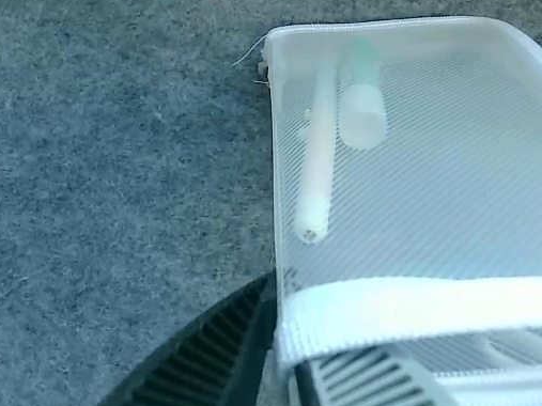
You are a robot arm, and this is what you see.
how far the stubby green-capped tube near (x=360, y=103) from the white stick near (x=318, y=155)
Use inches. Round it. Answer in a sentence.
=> The segment joining the stubby green-capped tube near (x=360, y=103) and the white stick near (x=318, y=155) has a length of 2 in.
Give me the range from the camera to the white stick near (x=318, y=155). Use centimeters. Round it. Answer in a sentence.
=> In this image, the depth of the white stick near (x=318, y=155) is roughly 25 cm.
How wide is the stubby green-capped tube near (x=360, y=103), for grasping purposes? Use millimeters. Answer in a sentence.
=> To grasp the stubby green-capped tube near (x=360, y=103), the gripper must open about 22 mm.
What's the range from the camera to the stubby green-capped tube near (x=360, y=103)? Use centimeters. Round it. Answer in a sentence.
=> The stubby green-capped tube near (x=360, y=103) is at a depth of 27 cm.
